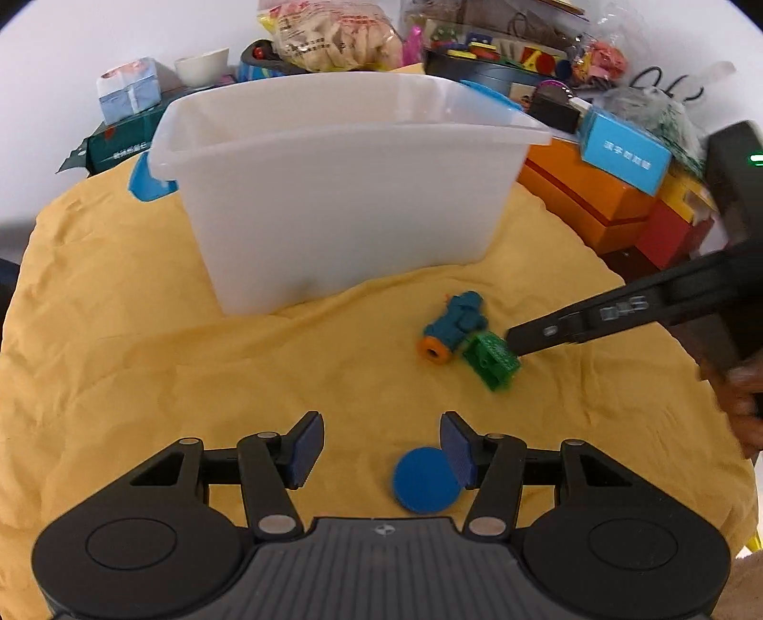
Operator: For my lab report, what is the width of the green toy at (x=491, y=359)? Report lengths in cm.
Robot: approximately 2.8 centimetres
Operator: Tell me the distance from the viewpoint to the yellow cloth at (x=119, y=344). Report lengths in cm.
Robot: approximately 21.4 centimetres
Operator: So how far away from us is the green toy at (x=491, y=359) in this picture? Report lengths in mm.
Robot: approximately 228 millimetres
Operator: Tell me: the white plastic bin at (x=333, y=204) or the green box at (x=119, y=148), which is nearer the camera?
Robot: the white plastic bin
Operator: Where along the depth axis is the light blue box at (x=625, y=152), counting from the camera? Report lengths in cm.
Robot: approximately 27.7 centimetres
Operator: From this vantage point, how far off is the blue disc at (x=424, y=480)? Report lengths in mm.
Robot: approximately 186 millimetres
